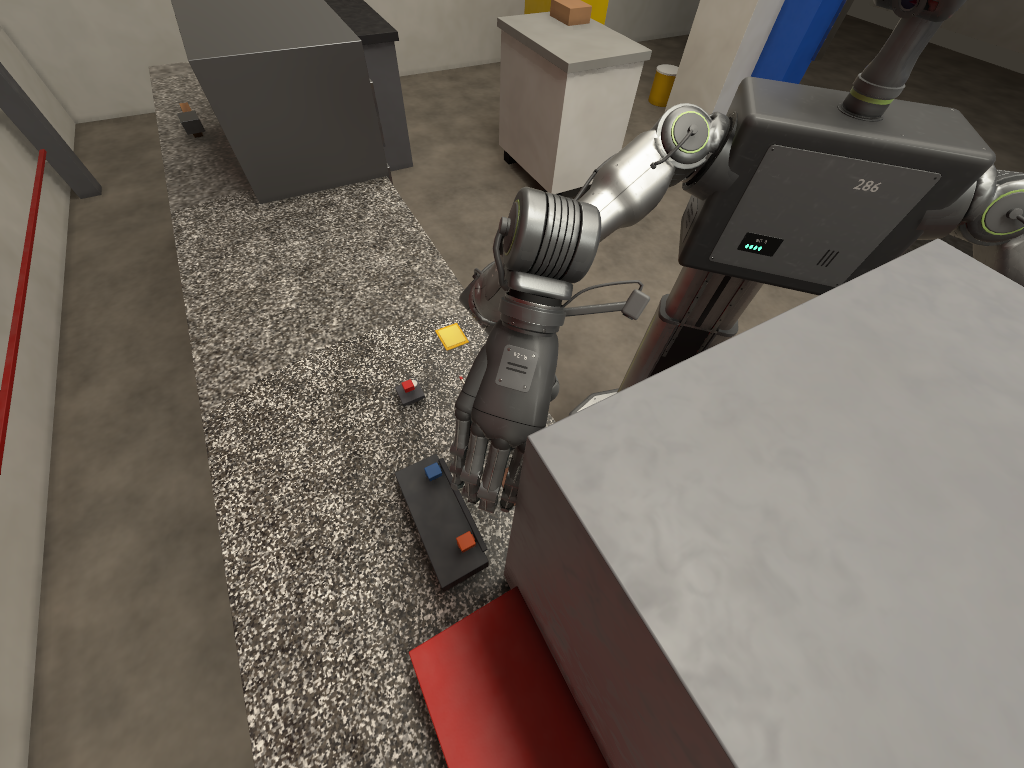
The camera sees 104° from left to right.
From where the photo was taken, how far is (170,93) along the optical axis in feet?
6.520

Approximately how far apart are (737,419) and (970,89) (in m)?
8.269

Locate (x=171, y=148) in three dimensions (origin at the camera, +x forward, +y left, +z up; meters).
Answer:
(1.700, 1.436, 0.993)

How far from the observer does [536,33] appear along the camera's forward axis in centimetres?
263.6

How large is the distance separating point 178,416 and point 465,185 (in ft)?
8.368

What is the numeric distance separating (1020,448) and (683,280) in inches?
34.35

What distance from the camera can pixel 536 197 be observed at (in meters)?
0.338

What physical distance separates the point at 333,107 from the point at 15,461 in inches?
76.74

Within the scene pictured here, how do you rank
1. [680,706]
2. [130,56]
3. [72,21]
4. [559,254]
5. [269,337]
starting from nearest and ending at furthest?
[680,706]
[559,254]
[269,337]
[72,21]
[130,56]

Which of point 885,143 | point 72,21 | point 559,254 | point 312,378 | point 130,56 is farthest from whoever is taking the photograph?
point 130,56

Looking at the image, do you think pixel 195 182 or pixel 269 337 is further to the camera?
pixel 195 182

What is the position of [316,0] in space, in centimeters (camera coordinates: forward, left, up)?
(151.3, 73.4, 144.0)

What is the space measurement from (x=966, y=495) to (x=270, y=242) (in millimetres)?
1699

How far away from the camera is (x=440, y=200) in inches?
124.52

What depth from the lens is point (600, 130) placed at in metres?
2.846

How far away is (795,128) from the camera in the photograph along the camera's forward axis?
623mm

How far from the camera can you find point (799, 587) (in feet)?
0.878

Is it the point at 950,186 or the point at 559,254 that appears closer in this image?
the point at 559,254

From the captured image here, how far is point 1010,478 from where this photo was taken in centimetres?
32.1

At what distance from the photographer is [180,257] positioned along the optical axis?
52.12 inches

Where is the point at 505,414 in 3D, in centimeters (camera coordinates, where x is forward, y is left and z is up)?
(37.9, 0.6, -2.9)

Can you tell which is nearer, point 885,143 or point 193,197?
point 885,143

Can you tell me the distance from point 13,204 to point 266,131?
2.275 m
